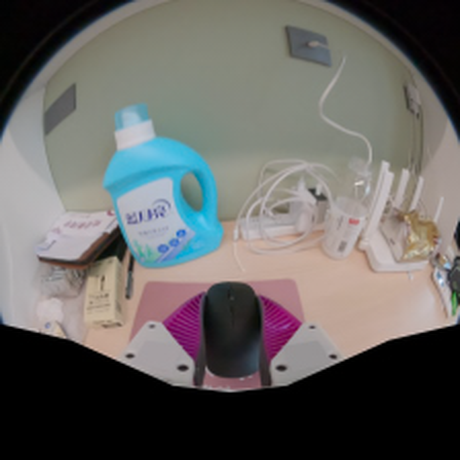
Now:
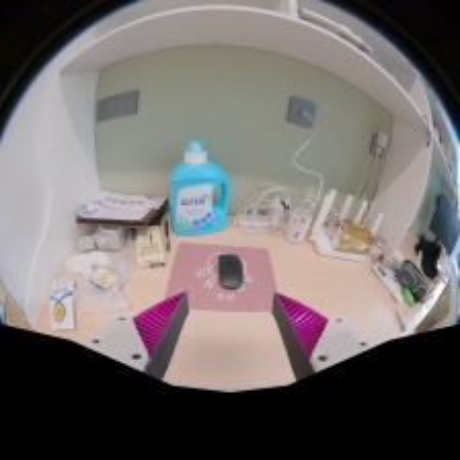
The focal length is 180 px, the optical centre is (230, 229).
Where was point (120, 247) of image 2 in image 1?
[75, 293]
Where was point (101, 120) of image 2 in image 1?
[49, 131]
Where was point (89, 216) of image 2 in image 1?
[42, 254]
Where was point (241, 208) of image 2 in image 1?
[242, 208]
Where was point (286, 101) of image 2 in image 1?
[281, 33]
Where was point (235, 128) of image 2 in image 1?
[205, 79]
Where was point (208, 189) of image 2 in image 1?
[166, 190]
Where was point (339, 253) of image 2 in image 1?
[402, 265]
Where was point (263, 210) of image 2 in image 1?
[282, 207]
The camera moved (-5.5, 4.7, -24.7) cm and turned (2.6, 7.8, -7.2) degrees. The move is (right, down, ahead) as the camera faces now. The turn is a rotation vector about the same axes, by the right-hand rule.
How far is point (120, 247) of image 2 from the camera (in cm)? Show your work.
Same point in image 1: (75, 293)
Lens distortion: too large to triangulate
Estimated depth ≈ 43.3 cm
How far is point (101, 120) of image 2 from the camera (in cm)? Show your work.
Same point in image 1: (49, 131)
Lens distortion: too large to triangulate
Estimated depth ≈ 39.9 cm
